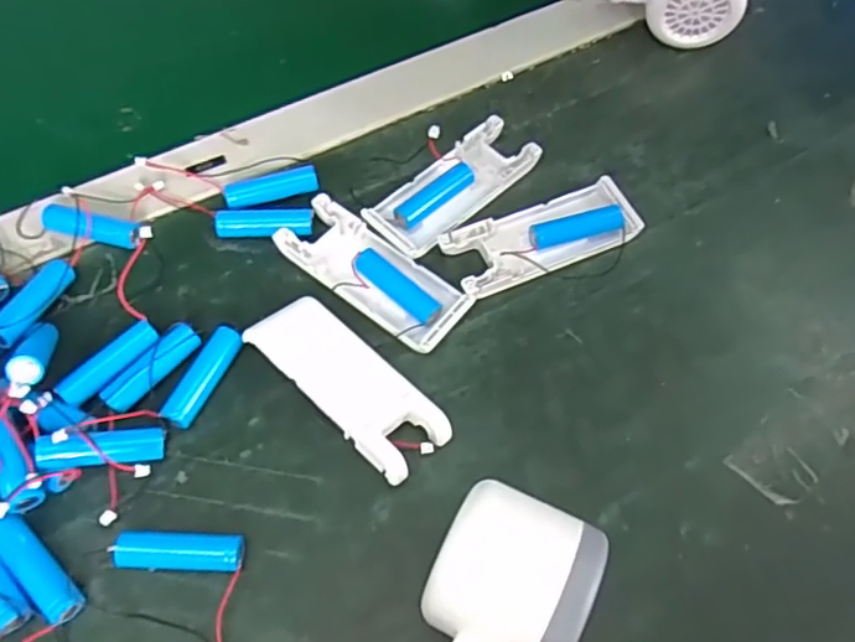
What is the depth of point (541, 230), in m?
0.36
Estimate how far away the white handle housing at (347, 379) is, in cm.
32.6
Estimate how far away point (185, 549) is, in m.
0.28
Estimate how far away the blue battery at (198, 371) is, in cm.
32.7
